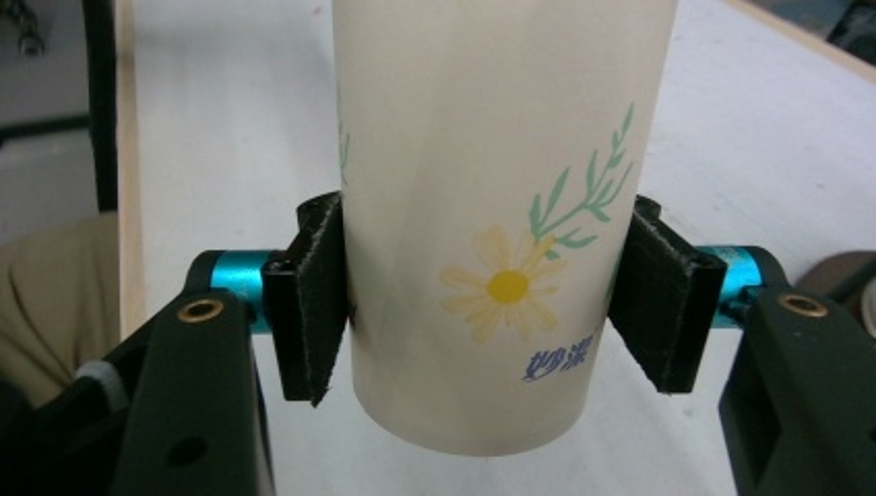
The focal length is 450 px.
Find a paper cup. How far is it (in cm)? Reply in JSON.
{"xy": [496, 207], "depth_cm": 6.2}
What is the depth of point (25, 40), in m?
1.348
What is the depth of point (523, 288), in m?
0.067
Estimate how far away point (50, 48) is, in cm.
137.4
